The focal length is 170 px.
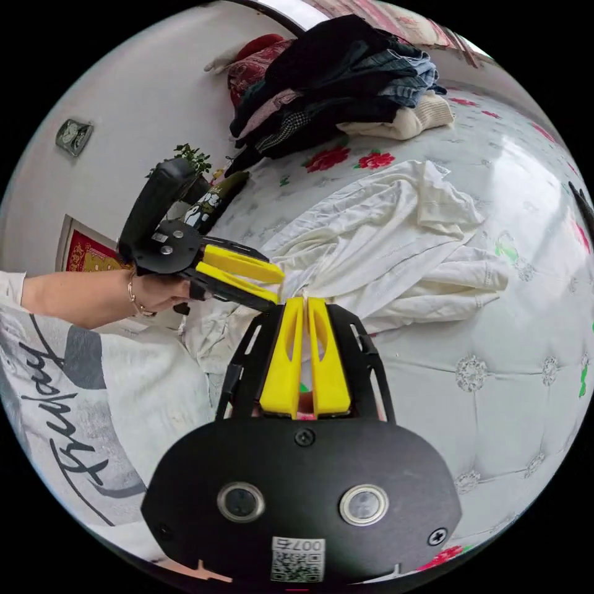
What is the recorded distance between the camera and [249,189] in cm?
64.2

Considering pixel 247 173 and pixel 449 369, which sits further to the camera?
pixel 247 173

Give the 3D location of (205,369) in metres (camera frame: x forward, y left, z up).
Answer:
(0.325, 0.196, -0.136)

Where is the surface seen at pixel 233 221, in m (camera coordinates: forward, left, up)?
(0.574, 0.236, 0.309)

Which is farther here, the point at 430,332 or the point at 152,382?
the point at 152,382

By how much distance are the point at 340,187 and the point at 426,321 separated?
0.329 metres

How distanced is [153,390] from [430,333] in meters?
0.415

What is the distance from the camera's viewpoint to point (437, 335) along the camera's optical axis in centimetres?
15.2

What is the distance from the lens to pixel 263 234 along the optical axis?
40.9 cm

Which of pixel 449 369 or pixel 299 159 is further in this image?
pixel 299 159

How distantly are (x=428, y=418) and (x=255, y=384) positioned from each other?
0.184 metres

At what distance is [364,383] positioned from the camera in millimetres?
64

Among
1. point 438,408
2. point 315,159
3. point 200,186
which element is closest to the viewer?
point 438,408

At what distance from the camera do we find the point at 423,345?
0.518ft

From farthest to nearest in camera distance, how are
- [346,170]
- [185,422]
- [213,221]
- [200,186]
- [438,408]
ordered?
[200,186] > [213,221] > [346,170] > [185,422] > [438,408]

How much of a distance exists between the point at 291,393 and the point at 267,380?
1.2cm

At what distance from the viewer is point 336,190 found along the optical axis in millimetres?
340

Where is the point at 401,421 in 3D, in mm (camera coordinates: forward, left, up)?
(141, -110, -122)

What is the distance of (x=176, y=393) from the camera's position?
250 millimetres

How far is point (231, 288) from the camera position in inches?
5.96

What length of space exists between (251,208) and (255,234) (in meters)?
0.179

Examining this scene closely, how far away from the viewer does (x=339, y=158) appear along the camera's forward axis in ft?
1.251

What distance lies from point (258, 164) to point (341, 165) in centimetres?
64.4
